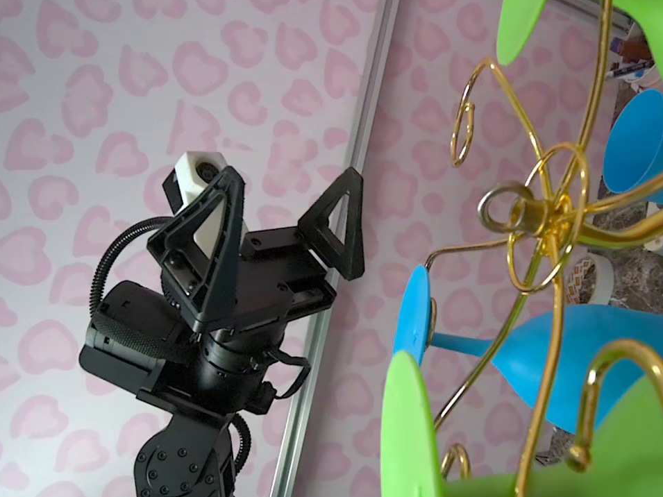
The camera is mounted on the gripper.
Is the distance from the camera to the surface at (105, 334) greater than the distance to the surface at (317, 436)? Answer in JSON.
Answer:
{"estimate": false}
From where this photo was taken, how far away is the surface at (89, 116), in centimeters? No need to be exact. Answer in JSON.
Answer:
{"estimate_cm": 74}
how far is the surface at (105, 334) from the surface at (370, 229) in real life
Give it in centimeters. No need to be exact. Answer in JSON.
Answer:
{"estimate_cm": 43}
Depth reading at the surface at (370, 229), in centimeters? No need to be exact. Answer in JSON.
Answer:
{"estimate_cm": 74}
